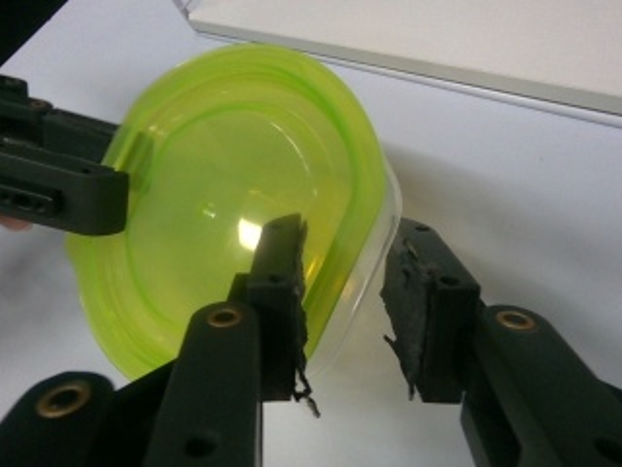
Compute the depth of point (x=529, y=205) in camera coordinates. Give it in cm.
15.8 cm.

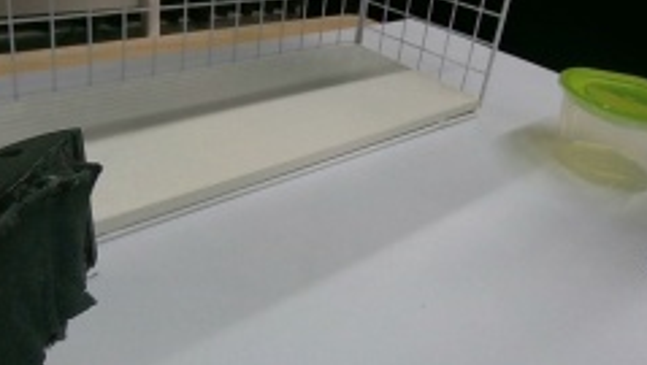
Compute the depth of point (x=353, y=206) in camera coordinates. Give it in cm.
36.5 cm.

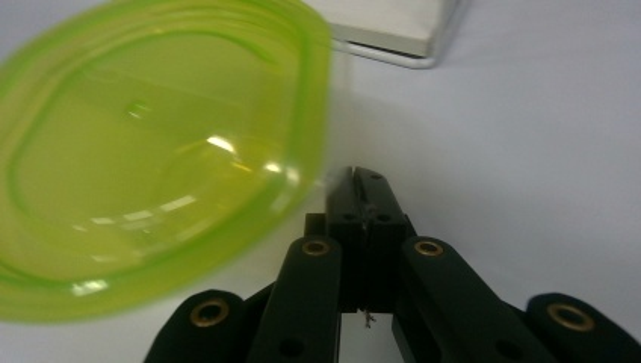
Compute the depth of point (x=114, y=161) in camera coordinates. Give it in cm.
15.0 cm.

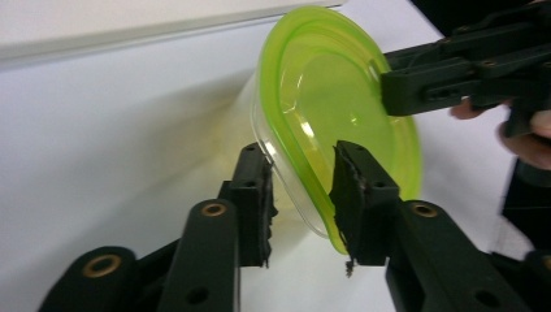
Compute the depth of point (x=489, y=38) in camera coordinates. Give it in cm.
16.2 cm.

